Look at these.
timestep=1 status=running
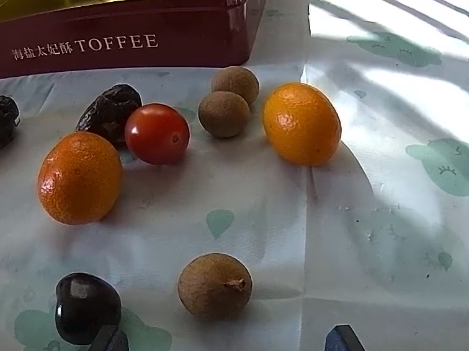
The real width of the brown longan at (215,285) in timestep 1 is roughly 1 inch.
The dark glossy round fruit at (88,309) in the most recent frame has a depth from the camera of 5 inches.
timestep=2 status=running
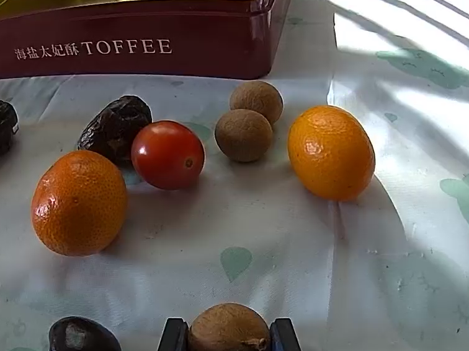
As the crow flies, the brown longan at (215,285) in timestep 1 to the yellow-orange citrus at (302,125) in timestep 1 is 3 inches.
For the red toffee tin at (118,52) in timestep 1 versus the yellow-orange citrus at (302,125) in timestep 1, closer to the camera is the yellow-orange citrus.
